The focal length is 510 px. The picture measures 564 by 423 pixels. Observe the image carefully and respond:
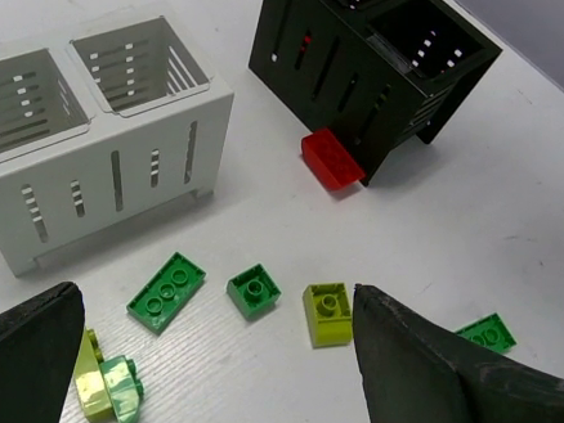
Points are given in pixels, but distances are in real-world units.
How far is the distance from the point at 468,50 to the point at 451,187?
5.46 inches

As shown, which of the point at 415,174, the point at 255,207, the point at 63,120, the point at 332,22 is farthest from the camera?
the point at 415,174

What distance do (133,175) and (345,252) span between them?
0.679 feet

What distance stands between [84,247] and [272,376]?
0.621ft

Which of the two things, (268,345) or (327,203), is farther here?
(327,203)

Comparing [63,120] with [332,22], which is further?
[332,22]

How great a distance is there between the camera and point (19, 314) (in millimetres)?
109

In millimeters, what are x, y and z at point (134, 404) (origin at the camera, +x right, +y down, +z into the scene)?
(-101, 133, 334)

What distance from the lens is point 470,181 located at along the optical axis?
55.3cm

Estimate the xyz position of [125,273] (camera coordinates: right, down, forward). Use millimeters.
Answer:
(-131, 52, 411)

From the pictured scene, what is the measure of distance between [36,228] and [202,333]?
152mm

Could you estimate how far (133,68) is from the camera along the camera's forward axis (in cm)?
40.9

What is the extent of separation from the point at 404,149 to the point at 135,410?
377 millimetres

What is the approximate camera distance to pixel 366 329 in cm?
13.3

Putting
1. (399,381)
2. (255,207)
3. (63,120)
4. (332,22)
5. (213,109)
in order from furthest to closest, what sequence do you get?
(255,207) > (332,22) > (63,120) > (213,109) > (399,381)

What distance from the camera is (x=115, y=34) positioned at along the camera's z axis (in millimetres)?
372

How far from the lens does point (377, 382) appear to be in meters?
0.121

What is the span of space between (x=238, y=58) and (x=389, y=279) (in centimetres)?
29.1

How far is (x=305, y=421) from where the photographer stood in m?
0.386

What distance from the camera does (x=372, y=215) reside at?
1.644ft

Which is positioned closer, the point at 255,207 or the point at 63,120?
the point at 63,120

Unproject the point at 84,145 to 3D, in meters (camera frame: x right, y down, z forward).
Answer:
(-0.126, -0.042, 0.314)

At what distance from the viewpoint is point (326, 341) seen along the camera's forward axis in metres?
0.413
